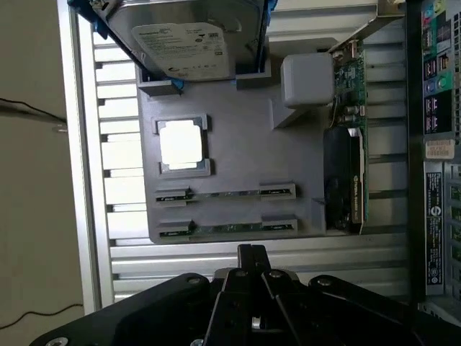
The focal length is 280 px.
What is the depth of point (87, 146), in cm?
32.4
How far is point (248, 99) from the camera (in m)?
0.303
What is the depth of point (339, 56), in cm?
23.8
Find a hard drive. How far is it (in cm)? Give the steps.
Pixel: (191, 40)
Edges: (120, 40), (263, 40)
Size in pixels = 263 - 120 = 143 px
True size ~ 10.4 cm
Distance from the camera = focal length * true size / size in pixels = 280 * 10.4 / 143 = 20.4 cm
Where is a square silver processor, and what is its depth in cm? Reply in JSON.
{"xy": [181, 143], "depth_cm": 29.4}
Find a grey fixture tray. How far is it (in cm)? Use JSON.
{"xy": [238, 137], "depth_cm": 30.5}
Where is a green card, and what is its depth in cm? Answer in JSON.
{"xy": [353, 144], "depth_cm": 22.8}
